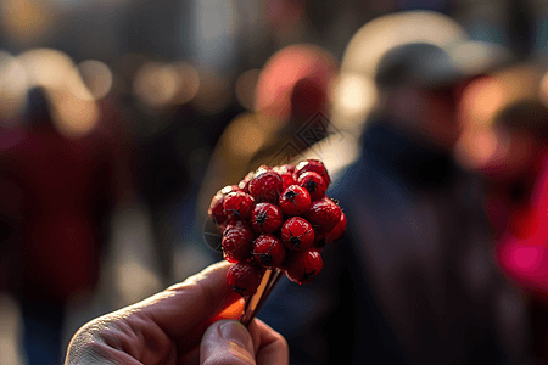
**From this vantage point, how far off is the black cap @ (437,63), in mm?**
889 mm or so.

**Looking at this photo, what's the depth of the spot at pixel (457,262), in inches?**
Approximately 32.8 in.

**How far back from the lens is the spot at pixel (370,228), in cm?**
Close to 81.2 cm.

